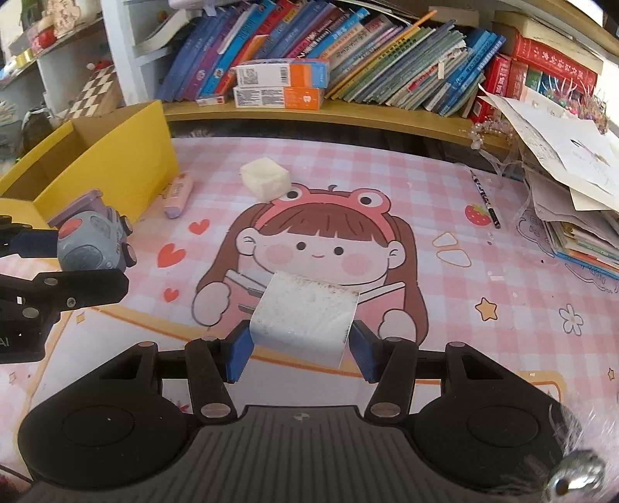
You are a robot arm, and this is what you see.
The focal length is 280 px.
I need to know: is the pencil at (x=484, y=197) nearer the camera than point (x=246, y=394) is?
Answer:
nope
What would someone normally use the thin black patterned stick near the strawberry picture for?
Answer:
It looks like a pen or pencil, which is normally used for writing or drawing.
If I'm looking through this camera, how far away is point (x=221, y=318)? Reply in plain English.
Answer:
Point (x=221, y=318) sits about 0.237 m away.
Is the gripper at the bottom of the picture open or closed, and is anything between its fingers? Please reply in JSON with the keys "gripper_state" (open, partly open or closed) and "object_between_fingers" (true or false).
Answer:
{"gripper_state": "partly open", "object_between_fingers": true}
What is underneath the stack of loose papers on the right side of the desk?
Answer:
The loose papers are lying on top of a pile of books or notebooks.
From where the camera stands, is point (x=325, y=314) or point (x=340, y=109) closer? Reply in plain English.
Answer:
Point (x=325, y=314) is nearer the lens.
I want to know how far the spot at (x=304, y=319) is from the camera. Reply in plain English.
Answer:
Approximately 0.132 m.
